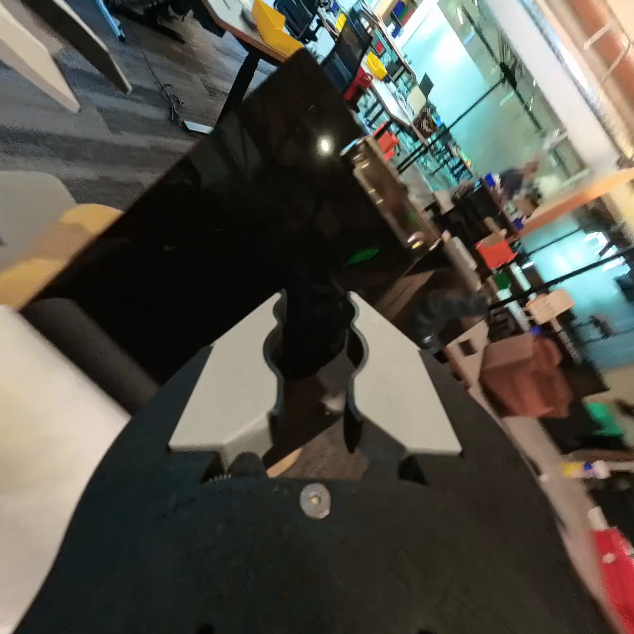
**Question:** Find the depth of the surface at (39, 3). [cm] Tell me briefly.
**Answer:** 17.0 cm from the camera.

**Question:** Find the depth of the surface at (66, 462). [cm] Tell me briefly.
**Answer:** 21.7 cm from the camera.

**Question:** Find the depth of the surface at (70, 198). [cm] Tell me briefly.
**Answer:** 53.5 cm from the camera.

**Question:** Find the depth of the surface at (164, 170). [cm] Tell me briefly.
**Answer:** 162.8 cm from the camera.

